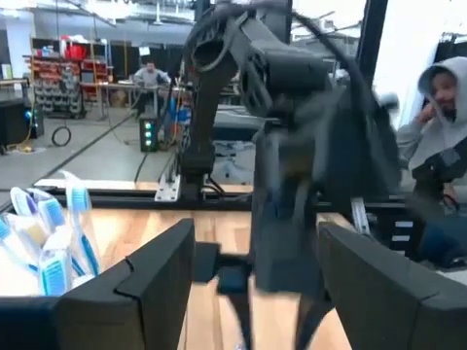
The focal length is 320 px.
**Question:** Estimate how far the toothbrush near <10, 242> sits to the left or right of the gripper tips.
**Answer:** 21.3cm to the left.

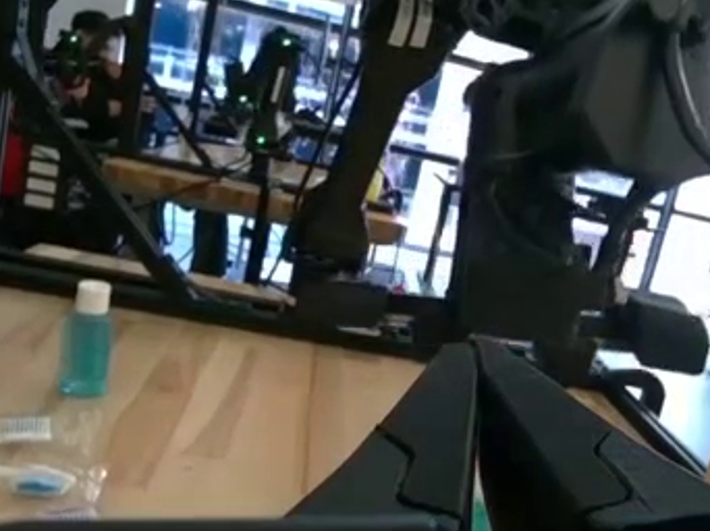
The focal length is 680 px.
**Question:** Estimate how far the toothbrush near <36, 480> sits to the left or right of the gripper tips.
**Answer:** 24.0cm to the left.

